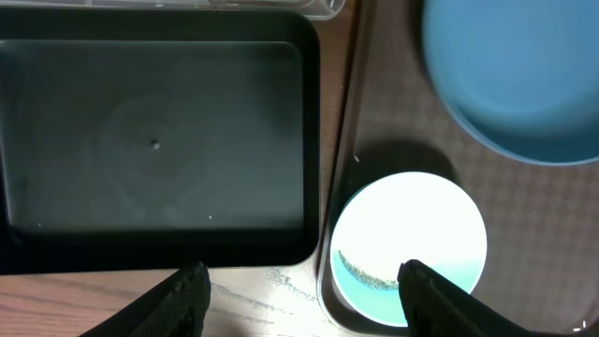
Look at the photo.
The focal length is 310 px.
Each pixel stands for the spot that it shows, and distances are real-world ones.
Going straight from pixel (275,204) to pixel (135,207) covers twelve centimetres.
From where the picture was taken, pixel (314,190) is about twenty-five centimetres away.
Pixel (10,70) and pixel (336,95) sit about twenty-six centimetres from each other.
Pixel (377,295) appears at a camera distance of twenty-seven centimetres.
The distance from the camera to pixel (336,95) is twenty-six centimetres.
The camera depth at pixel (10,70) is twenty-four centimetres.
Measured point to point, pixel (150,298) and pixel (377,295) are twenty-four centimetres apart.
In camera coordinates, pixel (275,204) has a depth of twenty-seven centimetres.
